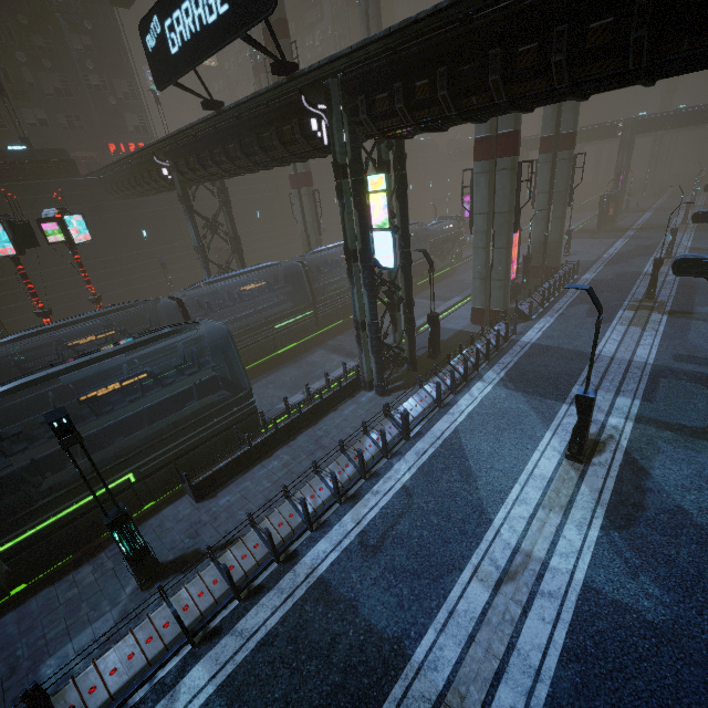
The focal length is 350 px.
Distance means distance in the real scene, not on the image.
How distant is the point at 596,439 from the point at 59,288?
36.1 meters

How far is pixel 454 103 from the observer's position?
927 centimetres

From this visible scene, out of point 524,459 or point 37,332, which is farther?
point 37,332

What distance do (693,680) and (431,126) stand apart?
14.1 m

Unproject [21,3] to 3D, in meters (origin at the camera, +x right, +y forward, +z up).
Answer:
(-28.99, 30.88, 30.54)

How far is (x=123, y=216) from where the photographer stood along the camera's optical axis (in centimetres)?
2991

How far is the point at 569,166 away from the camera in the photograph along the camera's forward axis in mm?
24578

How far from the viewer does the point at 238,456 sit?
41.5ft

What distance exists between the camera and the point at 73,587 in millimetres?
9625

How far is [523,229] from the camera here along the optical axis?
53.4 m

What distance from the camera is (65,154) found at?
27078 mm

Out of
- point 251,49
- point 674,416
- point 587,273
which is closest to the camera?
point 674,416

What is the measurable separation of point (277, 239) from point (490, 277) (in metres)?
28.1

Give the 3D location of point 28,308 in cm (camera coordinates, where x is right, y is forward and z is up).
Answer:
(-2458, 2670, 346)

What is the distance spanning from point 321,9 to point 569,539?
71.2 meters

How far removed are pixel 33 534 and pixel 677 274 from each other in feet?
74.4

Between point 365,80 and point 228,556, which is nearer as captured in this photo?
point 228,556

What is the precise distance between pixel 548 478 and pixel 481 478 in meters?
1.98

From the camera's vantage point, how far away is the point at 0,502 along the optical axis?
35.7ft

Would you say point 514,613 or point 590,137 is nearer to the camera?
point 514,613

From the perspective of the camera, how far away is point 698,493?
9.82m

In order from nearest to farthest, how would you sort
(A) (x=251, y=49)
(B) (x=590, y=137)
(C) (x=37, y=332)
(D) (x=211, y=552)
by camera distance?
(D) (x=211, y=552) → (C) (x=37, y=332) → (A) (x=251, y=49) → (B) (x=590, y=137)

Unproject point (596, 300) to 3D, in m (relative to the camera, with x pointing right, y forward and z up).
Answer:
(6.46, 9.42, 1.43)
